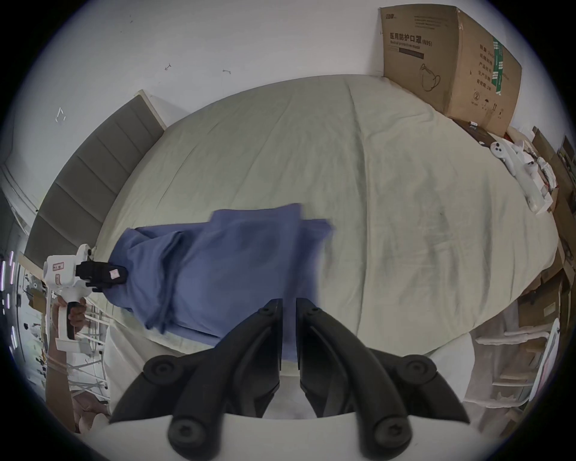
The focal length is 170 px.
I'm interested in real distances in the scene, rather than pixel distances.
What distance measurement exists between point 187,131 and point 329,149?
0.69 m

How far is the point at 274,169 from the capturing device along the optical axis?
313 mm

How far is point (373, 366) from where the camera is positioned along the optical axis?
4.4cm

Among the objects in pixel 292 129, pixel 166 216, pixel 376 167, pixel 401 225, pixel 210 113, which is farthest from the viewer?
pixel 210 113

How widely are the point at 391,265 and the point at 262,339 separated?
187mm

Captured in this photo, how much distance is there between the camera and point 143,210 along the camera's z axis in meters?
0.38

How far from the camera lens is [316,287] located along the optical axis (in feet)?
0.63

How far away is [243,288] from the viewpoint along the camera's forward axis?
20.3cm

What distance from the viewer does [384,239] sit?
205 millimetres

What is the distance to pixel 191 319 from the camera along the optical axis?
8.02 inches

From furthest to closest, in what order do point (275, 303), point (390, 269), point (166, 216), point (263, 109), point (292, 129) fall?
1. point (263, 109)
2. point (292, 129)
3. point (166, 216)
4. point (390, 269)
5. point (275, 303)

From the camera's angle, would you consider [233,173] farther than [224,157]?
No

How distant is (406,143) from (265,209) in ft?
1.12

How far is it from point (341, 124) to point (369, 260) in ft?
1.12

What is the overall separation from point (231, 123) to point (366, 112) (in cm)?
43.9

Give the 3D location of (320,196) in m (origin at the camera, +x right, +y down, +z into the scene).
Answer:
(0.051, -0.053, 0.259)

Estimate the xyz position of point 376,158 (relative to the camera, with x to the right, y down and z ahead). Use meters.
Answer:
(0.169, -0.139, 0.279)

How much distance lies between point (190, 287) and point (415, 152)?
1.618ft

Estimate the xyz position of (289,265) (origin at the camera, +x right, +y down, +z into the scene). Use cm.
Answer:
(0.2, 4.2, 20.4)

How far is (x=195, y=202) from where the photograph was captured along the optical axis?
32.4cm

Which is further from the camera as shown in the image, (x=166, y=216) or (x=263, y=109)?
(x=263, y=109)

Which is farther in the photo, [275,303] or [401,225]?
[401,225]

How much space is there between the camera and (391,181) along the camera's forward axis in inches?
9.74
